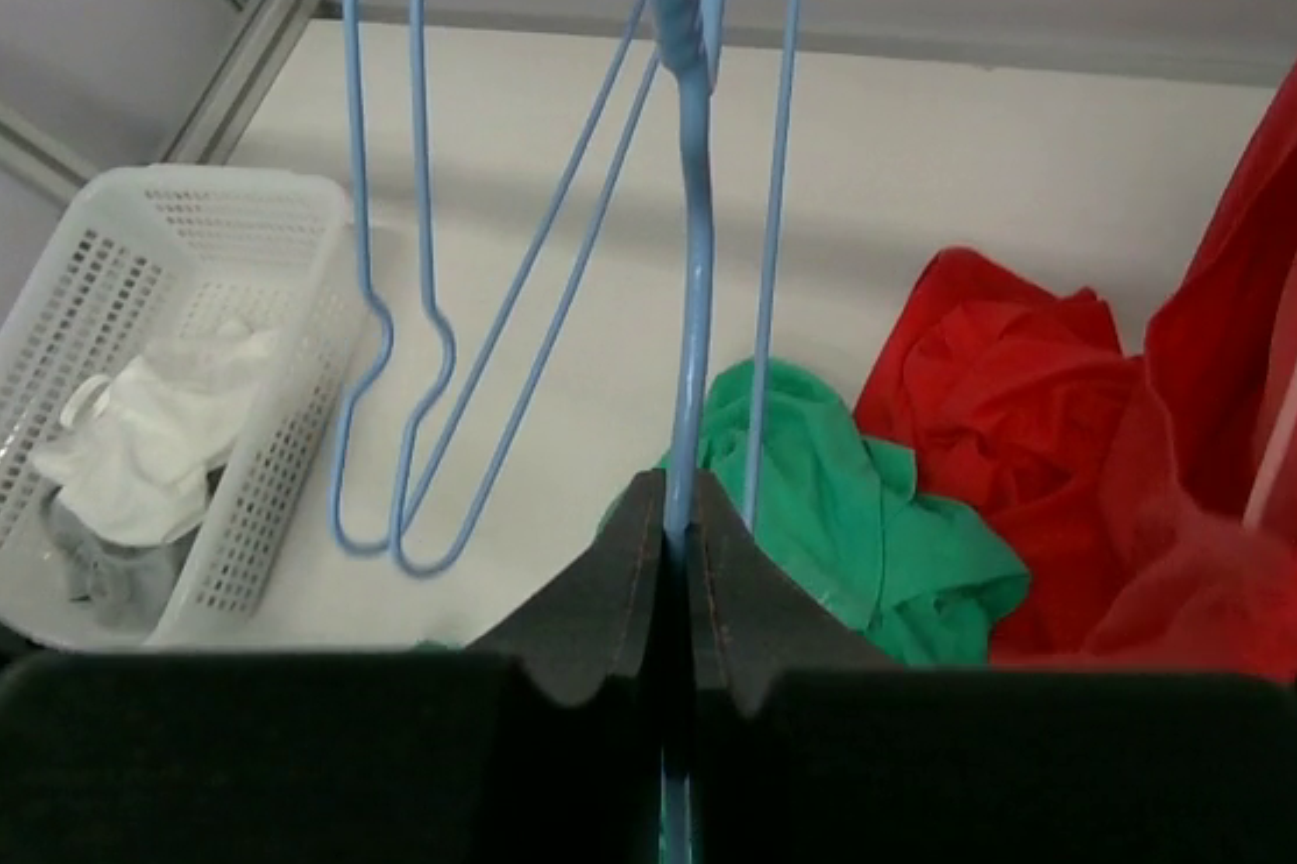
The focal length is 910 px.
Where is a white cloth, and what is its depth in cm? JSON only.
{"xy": [150, 432], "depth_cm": 58.8}
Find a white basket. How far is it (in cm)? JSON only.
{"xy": [164, 248], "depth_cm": 74.9}
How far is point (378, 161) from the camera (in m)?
0.783
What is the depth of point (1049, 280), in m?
0.578
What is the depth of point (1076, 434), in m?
0.485
